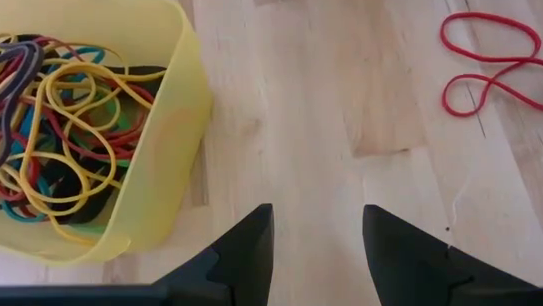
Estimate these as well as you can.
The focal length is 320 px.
Next, the distance between pixel (309, 117) and pixel (102, 54).
(A) 25.8 in (B) 8.7 in (C) 15.0 in (D) 5.1 in
D
What distance separates pixel (74, 153) from the camera?
(A) 4.6 in (B) 6.8 in
B
What's the distance from my viewpoint to pixel (413, 63)?
(A) 14.2 in (B) 7.9 in (C) 4.4 in (D) 25.7 in
B
Guess how far pixel (78, 89) is from the lens.
(A) 7.2 in (B) 15.7 in
A
camera to pixel (102, 54) distance pls
(A) 7.8 in (B) 11.5 in (C) 16.9 in (D) 24.8 in
A
Using depth, how far is pixel (413, 63) from pixel (501, 24)?
(A) 2.5 in (B) 0.9 in (C) 1.5 in (D) 4.2 in
A
Distance from camera to pixel (309, 117): does it exceed 4.3 in?
(A) No (B) Yes
B
